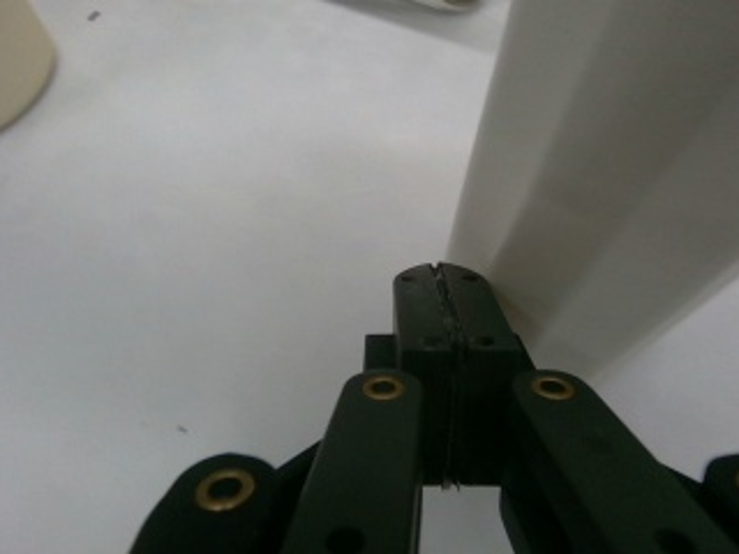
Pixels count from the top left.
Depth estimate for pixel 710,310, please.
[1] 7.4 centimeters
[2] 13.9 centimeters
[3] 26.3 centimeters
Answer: [2] 13.9 centimeters
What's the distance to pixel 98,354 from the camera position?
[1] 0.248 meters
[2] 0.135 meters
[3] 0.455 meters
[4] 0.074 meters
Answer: [2] 0.135 meters
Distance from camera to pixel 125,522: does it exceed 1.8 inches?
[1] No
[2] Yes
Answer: [2] Yes
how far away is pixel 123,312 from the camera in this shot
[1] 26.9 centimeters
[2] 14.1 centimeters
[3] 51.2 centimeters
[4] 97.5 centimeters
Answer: [2] 14.1 centimeters
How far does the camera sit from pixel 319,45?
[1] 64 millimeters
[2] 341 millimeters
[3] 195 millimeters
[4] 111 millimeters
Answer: [3] 195 millimeters
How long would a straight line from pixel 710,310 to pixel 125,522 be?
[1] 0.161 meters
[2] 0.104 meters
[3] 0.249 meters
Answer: [1] 0.161 meters
